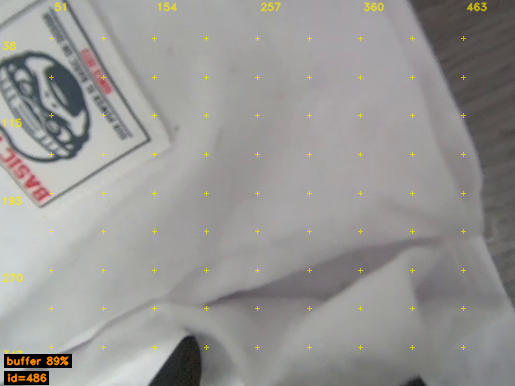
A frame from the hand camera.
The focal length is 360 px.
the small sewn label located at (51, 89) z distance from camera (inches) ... 3.1
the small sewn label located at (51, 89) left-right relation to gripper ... left
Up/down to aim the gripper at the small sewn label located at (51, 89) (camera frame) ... up
